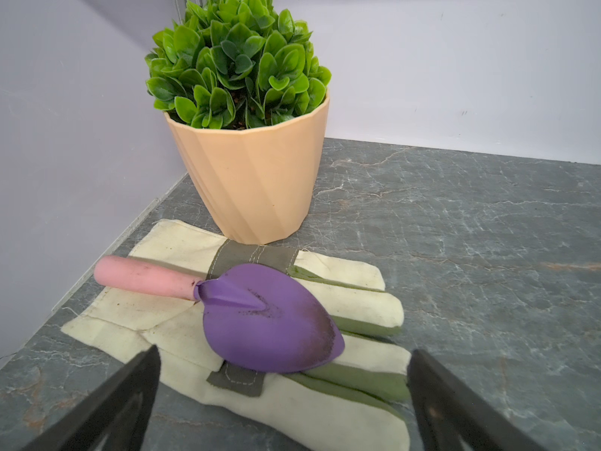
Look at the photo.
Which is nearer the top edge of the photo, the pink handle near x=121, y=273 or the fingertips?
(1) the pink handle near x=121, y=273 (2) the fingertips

1

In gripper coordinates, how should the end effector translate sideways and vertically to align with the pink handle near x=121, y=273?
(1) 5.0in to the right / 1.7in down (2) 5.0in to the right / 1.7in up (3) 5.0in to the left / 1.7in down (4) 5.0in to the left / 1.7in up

3

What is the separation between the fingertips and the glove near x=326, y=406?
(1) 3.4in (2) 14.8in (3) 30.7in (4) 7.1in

1

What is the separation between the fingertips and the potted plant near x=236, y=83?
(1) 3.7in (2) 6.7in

2

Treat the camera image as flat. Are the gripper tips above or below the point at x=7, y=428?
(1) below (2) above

2

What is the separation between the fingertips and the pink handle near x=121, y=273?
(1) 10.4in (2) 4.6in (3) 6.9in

3

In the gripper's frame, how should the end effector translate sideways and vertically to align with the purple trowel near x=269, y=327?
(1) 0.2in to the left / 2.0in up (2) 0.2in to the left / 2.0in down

2

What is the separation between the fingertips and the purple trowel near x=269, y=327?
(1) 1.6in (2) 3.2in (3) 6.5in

2

